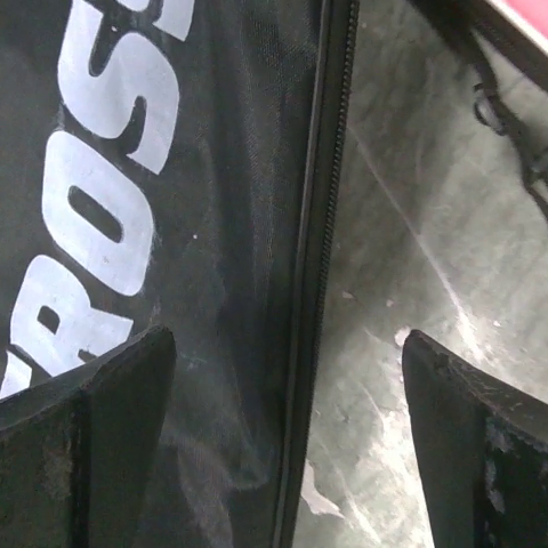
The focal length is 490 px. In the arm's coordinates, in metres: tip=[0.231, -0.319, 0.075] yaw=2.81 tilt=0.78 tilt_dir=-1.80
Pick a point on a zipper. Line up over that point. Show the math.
Zipper: pixel (306, 316)
Spot straight below the gripper: (290, 328)
Offset right in the image: about 0.005 m
Offset up in the image: about 0.005 m
Image right, in the arm's axes = (cos(yaw), sin(yaw)) = (cos(2.81), sin(2.81)) = (-0.946, 0.326)
Image up, in the arm's axes = (-sin(yaw), cos(yaw)) = (-0.326, -0.946)
Move = offset right * image right + offset up * image up = 0.005 * (-0.946, 0.326) + 0.005 * (-0.326, -0.946) = (-0.006, -0.003) m
Target = tip + move = (0.231, -0.319) + (-0.006, -0.003) = (0.225, -0.322) m
Length of the move = sqrt((-0.006)^2 + (-0.003)^2) = 0.007 m
Lined up before moving (within 0.02 m)? 0.007 < 0.02, so yes
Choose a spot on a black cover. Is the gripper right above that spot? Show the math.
Black cover: pixel (121, 208)
Spot straight below the gripper: (290, 328)
Offset right in the image: about -0.062 m
Offset up in the image: about 0.039 m
Image right, in the arm's axes = (cos(yaw), sin(yaw)) = (cos(2.81), sin(2.81)) = (-0.946, 0.326)
Image up, in the arm's axes = (-sin(yaw), cos(yaw)) = (-0.326, -0.946)
Move = offset right * image right + offset up * image up = -0.062 * (-0.946, 0.326) + 0.039 * (-0.326, -0.946) = (0.046, -0.057) m
Target = tip + move = (0.231, -0.319) + (0.046, -0.057) = (0.277, -0.376) m
Length of the move = sqrt(0.046^2 + (-0.057)^2) = 0.073 m
Lined up (within 0.02 m)? 0.073 >= 0.02, so no
